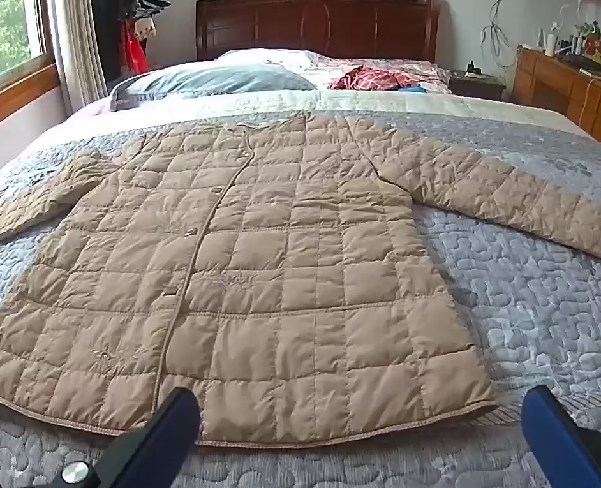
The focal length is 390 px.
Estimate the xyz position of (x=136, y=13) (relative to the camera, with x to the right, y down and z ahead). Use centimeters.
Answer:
(-109.8, -148.1, 204.6)

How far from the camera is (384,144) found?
552 mm

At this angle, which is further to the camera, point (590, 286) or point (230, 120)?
point (230, 120)

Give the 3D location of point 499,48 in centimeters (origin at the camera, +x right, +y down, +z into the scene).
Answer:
(149.0, -160.4, 253.9)

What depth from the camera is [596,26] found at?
2.082 metres

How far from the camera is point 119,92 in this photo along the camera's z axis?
1.177 m

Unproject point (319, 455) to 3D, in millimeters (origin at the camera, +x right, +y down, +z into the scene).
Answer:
(9, 135, 225)

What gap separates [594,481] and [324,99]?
850mm

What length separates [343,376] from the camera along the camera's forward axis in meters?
0.243

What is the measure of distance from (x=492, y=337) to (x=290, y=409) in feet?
0.578

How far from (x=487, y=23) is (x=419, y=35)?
1.961 feet

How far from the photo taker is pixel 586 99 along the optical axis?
1.735 metres

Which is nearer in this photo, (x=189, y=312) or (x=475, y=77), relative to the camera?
(x=189, y=312)

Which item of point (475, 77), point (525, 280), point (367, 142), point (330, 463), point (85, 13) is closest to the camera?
point (330, 463)

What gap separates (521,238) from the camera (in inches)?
15.44

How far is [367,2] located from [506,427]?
2.906m

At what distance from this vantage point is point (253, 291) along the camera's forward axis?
293 mm

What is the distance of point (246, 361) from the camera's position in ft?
0.822

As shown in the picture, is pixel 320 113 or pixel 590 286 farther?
pixel 320 113

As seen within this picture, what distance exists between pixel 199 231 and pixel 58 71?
213.7 centimetres

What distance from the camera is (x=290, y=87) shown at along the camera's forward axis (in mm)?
1151

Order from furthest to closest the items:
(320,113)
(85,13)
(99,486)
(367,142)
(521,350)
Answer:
1. (85,13)
2. (320,113)
3. (367,142)
4. (521,350)
5. (99,486)

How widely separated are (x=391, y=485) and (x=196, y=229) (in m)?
0.271
